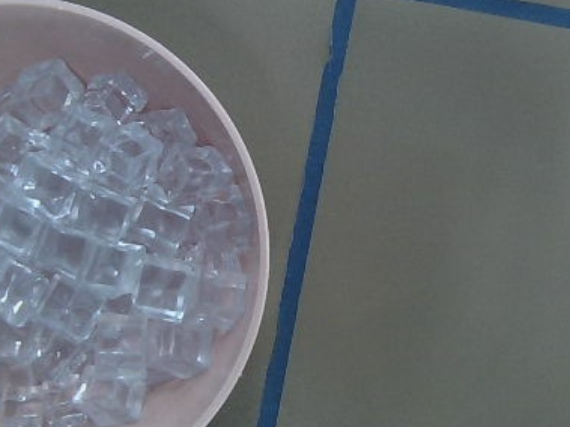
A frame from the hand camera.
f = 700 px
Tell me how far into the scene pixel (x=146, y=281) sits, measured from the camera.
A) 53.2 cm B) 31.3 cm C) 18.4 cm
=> B
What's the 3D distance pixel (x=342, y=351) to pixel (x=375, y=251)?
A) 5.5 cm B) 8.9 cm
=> A
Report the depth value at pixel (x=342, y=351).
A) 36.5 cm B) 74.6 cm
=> A
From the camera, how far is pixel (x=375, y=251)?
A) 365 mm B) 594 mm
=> A
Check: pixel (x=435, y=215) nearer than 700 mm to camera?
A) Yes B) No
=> A
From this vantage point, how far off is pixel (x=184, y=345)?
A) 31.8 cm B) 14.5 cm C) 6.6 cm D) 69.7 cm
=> A
